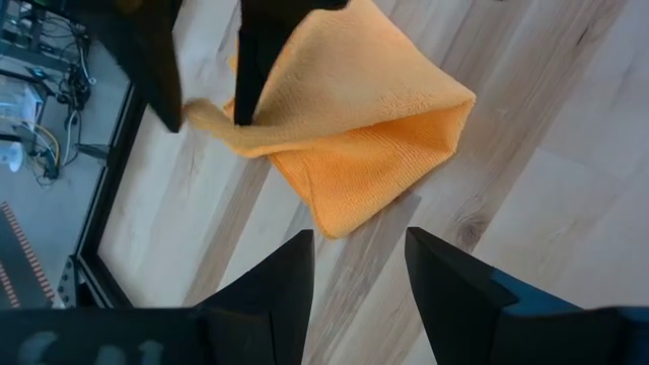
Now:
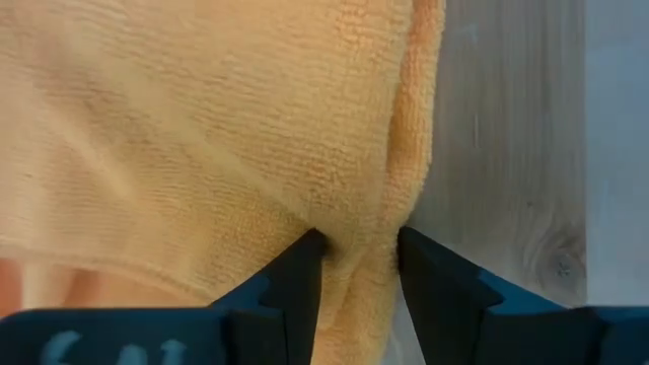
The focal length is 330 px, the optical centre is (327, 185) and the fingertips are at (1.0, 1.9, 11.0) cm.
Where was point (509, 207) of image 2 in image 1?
[466, 194]
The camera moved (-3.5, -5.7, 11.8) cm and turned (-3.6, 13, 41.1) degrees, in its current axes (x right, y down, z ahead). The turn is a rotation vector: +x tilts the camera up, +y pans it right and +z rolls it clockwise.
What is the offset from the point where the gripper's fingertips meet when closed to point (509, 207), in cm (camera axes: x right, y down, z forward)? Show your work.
Same point in image 1: (466, 194)
Lens distortion: small
With the camera's turn undone = (466, 194) rotated by (3.6, -13, -41.1) degrees = (358, 111)
Shift in x = 358 - 509 = -151 px
Pixels from centre = 358 - 327 = 31 px
Depth = (focal length · move right - pixels from centre · move ahead) / shift = (330 · (-3.5) - 31 · 11.8) / (-151) = (-1155 - 365.8) / (-151) = -1520.8 / (-151) = 10.1 cm
Right of the camera = (x - centre x) · depth / focal length = (509 - 327) · 10.1 / 330 = 5.6 cm
Down from the camera = (y - centre y) · depth / focal length = (207 - 185) · 10.1 / 330 = 0.7 cm
Offset = (right, down, depth) - fingertips = (5.6, 0.7, 10.1) - (1.0, 1.9, 11.0) = (4.6, -1.2, -0.9) cm
If I closed now, would that point be between the fingertips? maybe
